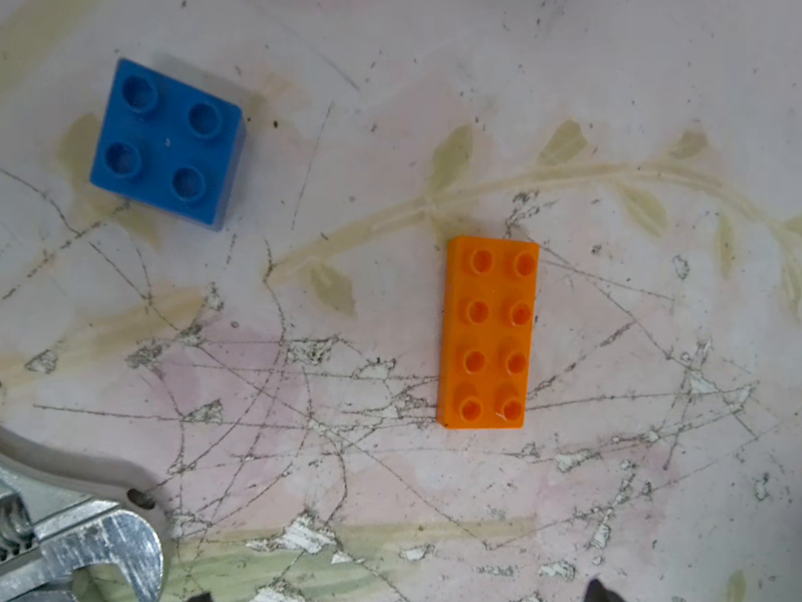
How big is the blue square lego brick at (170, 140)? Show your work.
Physical size ~ 3.2 cm
Edges: (148, 204), (190, 86)
Size in the image = sqrt((190 - 148)**2 + (204 - 86)**2) = 125 px
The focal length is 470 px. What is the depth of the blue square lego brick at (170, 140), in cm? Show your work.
Depth = focal length * physical size / size in the image = 470 * 3.2 / 125 = 12.0 cm
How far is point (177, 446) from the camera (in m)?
0.154
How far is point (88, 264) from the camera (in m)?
0.141
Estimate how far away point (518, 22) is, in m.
0.164
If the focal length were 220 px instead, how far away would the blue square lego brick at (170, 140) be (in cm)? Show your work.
Depth = focal length * physical size / size in the image = 220 * 3.2 / 125 = 5.6 cm
